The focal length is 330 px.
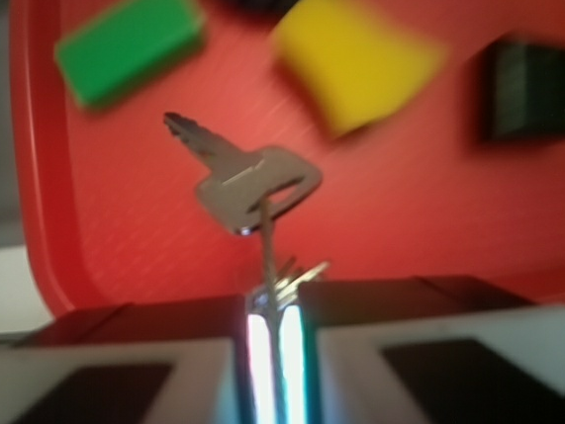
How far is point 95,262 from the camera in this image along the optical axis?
151 millimetres

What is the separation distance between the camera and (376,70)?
0.118m

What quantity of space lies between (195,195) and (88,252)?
5.9 cm

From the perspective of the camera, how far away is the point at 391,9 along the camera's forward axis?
0.471 ft

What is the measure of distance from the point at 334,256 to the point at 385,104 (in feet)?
0.230

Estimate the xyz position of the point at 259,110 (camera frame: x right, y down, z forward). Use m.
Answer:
(-0.010, -0.046, 0.147)

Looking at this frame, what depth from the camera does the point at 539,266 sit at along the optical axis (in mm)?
155

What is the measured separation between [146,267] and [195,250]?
2.5cm

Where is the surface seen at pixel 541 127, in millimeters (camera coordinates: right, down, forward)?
(108, -35, 129)

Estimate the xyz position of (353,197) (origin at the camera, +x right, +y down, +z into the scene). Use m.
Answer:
(0.033, -0.007, 0.151)

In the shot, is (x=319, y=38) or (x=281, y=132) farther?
(x=281, y=132)

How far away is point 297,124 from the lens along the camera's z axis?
147mm

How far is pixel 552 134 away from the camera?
13.3 cm

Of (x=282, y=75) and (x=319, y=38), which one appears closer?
(x=319, y=38)

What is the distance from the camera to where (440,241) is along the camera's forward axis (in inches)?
6.03

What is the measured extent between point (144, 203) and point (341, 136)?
96 mm

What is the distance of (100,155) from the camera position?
14.7 centimetres

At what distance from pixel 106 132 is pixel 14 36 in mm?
59

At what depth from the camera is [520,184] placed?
5.97 inches

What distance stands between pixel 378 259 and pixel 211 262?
78mm
